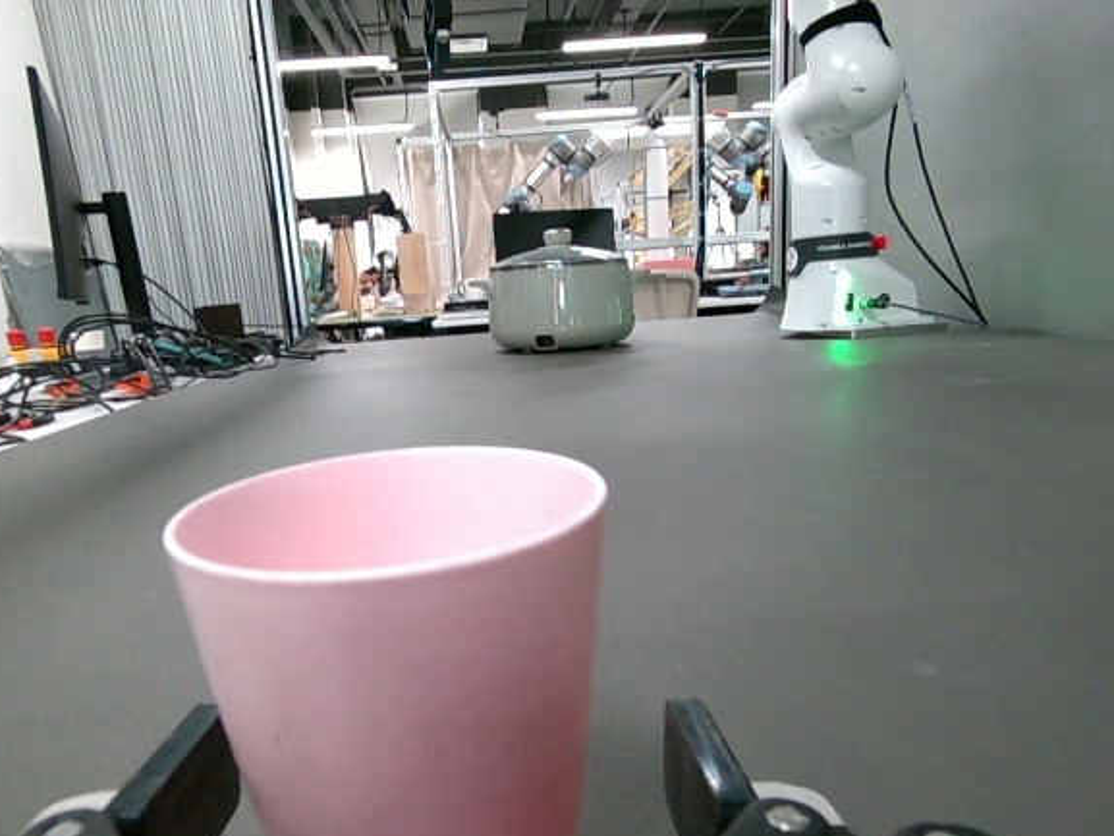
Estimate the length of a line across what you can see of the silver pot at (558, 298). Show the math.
True span ~ 23.7 cm
Opposite edges: (488, 296), (632, 282)
Apparent span = sqrt((632 - 488)**2 + (296 - 282)**2) = 145 px
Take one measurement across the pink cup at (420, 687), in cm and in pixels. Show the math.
True span ~ 5.8 cm
Opposite edges: (213, 687), (587, 687)
Apparent span = 587 - 213 = 374 px
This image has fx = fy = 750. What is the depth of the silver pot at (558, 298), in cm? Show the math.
Distance = focal length * true span / apparent span = 750 * 23.7 / 145 = 122.6 cm
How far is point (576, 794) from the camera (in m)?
0.133
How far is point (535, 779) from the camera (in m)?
0.116
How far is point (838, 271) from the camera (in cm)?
110.1
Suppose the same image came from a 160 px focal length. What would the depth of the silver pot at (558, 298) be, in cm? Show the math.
Distance = focal length * true span / apparent span = 160 * 23.7 / 145 = 26.2 cm
